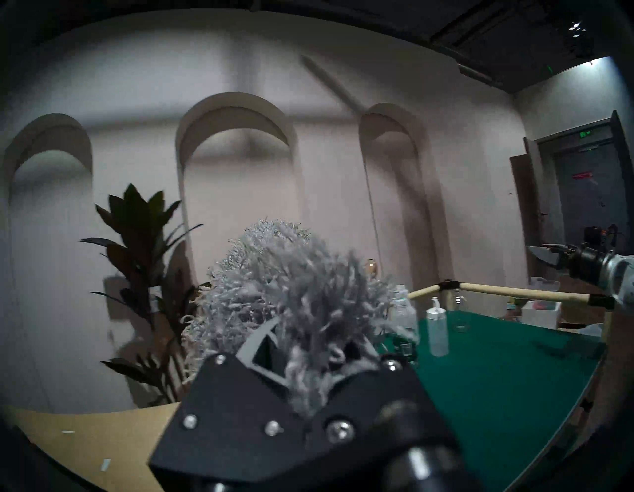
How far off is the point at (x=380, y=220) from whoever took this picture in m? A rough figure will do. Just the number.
2.1
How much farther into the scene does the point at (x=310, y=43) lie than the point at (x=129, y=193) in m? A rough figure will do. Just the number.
0.8
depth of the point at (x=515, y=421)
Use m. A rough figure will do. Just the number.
0.3
